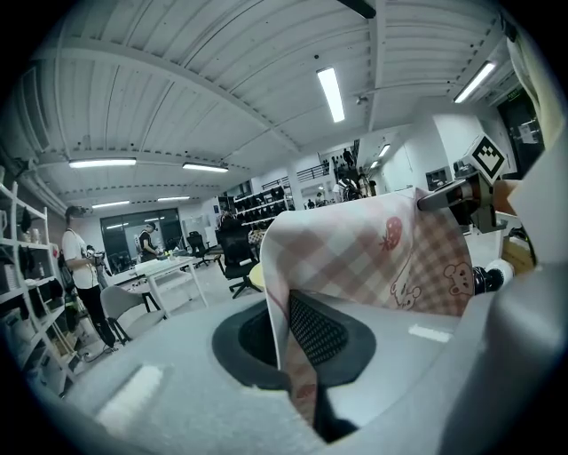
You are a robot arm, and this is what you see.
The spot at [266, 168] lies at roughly 4.1m from the camera.
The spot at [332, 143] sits 3.1m from the camera.
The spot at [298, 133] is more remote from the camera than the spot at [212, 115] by 1.2m.
